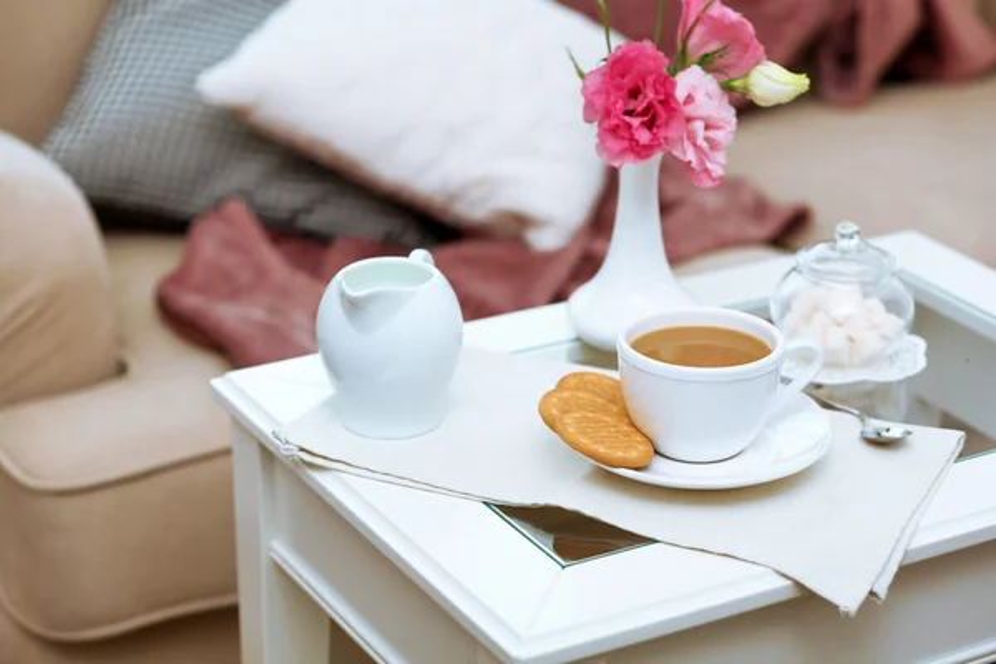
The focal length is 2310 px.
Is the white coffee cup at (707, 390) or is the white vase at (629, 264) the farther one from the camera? the white vase
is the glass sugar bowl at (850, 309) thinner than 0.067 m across no
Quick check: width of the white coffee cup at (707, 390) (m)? 0.08 m
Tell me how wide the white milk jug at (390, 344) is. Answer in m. 0.08 m
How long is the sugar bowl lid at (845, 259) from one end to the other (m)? 0.06 m
